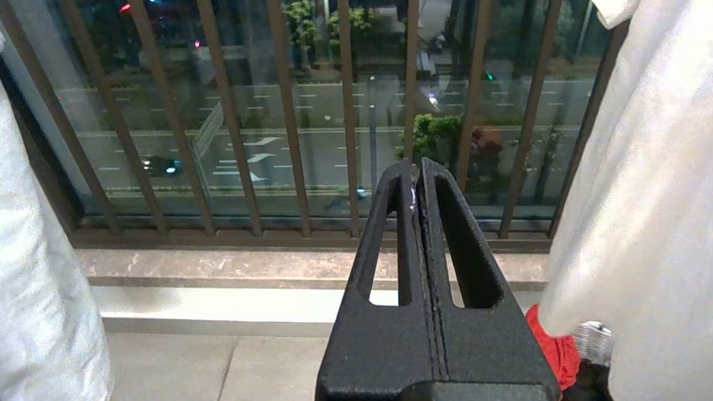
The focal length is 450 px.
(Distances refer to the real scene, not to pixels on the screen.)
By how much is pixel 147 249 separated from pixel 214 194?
0.291m

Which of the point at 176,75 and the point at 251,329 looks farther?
the point at 251,329

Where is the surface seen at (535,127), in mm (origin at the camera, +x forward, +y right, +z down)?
(1001, 410, -167)

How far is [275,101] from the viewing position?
39.90 inches

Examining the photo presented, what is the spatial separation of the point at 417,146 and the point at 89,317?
0.745m

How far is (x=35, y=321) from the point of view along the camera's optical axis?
0.704 m

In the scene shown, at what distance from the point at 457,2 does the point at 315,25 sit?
280mm

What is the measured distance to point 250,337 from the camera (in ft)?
4.577

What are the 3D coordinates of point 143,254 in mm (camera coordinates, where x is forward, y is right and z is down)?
(1305, -606, 153)

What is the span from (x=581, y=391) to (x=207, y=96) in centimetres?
99.4

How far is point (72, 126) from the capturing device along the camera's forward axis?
44.01 inches

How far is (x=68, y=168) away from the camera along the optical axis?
1.218 metres

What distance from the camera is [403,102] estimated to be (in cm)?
98.6

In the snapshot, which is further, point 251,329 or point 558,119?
point 251,329

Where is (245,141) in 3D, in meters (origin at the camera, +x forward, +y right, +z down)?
(1.092, -0.266, -0.144)

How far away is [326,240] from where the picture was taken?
123.0 centimetres

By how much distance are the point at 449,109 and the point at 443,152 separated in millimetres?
110

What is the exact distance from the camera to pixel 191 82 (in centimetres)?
99.7

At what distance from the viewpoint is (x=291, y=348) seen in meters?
1.355

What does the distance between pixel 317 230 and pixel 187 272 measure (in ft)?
1.222
